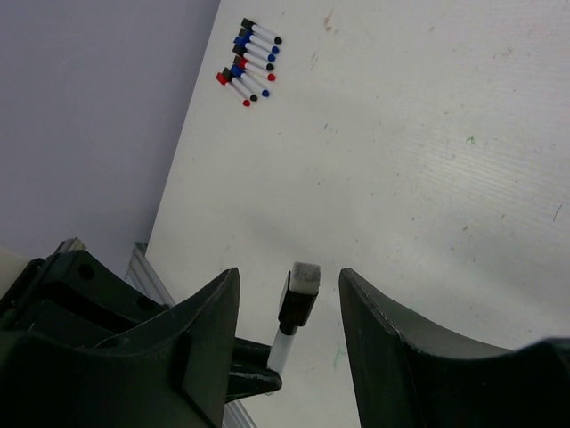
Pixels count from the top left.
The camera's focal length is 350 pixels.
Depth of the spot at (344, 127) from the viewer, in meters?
The spot at (344, 127) sits about 0.366 meters away.
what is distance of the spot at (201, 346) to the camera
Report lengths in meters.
Close to 0.087 meters.
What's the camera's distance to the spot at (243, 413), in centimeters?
The depth is 42.9 centimeters.
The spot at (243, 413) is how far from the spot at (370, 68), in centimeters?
roughly 42.2 centimeters
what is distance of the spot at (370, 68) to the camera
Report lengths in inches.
It's about 13.8 inches away.
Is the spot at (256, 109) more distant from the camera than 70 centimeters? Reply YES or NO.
NO
